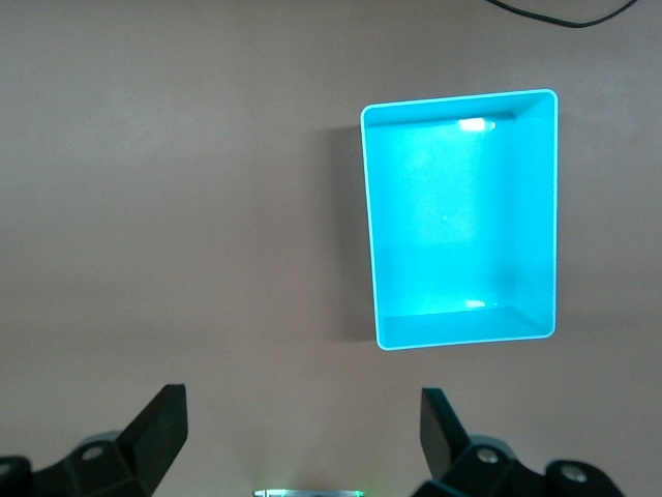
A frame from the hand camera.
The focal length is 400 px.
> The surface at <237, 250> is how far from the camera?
24.5 in.
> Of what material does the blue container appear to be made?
Plastic
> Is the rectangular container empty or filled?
It is empty
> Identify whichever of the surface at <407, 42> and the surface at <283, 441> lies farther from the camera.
The surface at <283, 441>.
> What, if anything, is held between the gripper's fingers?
Nothing
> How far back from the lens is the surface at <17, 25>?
22.6 in.
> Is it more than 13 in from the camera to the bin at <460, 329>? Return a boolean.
True
